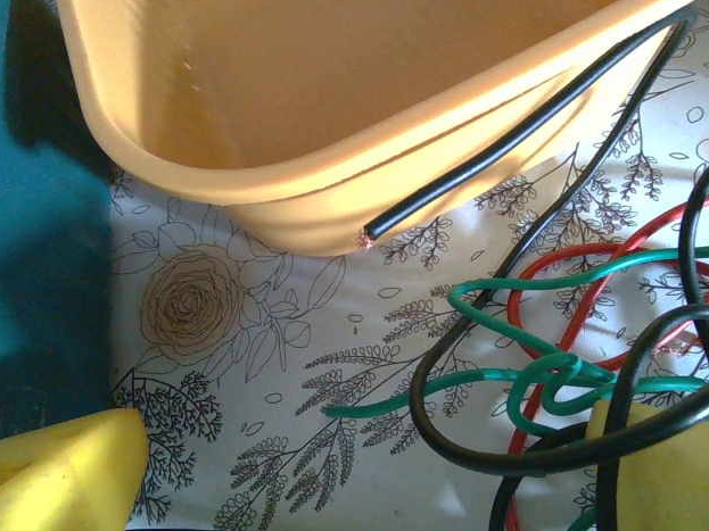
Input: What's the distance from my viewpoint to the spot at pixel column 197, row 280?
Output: ~15.5 centimetres
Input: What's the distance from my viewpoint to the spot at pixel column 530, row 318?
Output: ~12.6 centimetres
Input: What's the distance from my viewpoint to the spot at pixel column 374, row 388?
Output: ~12.8 centimetres
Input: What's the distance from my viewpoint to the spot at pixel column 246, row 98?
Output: ~17.6 centimetres
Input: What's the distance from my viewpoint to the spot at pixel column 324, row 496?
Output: ~12.1 centimetres
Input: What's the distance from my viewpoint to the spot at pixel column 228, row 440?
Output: ~13.2 centimetres
